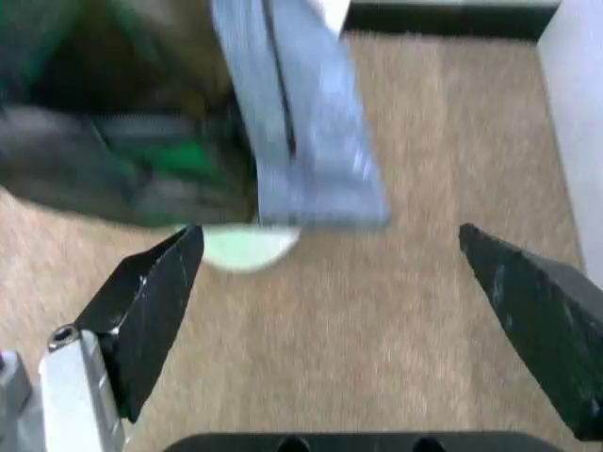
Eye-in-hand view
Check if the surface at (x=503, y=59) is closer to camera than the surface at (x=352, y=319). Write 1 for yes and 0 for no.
0

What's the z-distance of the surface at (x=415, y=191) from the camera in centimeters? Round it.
Depth: 46 centimeters.

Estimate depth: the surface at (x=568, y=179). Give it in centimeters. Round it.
Somewhere near 43 centimeters.

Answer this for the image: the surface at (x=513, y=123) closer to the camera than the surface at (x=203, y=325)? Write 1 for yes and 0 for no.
0

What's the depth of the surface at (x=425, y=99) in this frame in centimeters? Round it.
It's 51 centimeters away.

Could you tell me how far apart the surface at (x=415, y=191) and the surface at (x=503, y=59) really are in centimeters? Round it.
Looks like 26 centimeters.

